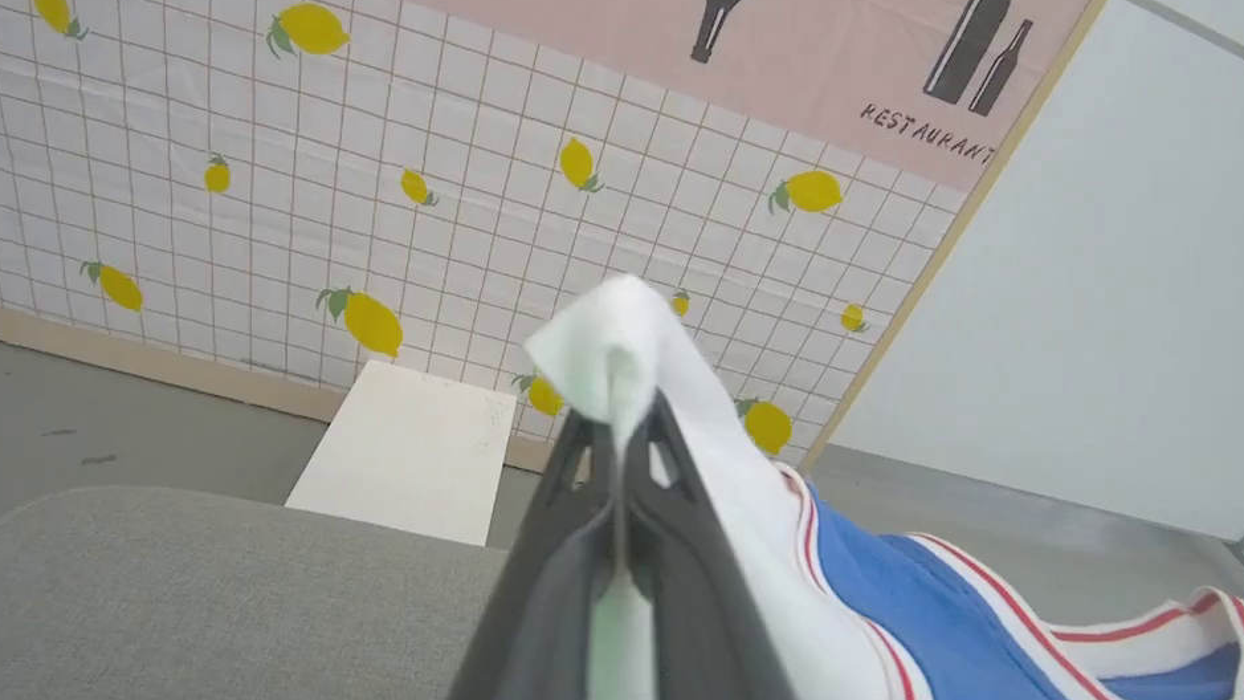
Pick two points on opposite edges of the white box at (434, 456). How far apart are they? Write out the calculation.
Real span ≈ 21.7 cm
Endpoints: (326, 431), (500, 471)
Apparent span = √((500 - 326)² + (471 - 431)²) = 179 px
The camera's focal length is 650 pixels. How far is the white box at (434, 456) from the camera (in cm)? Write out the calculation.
Depth = focal length × real span / apparent span = 650 × 21.7 / 179 = 78.8 cm
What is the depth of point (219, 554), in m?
0.394
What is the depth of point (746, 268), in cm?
82.4
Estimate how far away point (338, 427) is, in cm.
79.2
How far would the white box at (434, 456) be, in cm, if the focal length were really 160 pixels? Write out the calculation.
Depth = focal length × real span / apparent span = 160 × 21.7 / 179 = 19.4 cm
